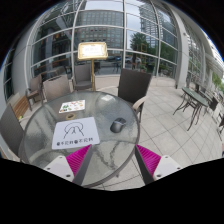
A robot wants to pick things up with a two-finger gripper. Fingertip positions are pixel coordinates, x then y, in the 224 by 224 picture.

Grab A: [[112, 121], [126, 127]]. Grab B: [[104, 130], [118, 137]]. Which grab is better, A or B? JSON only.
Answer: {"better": "A", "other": "misses"}

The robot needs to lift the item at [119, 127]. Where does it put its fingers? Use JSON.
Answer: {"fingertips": [[110, 124], [122, 132]]}

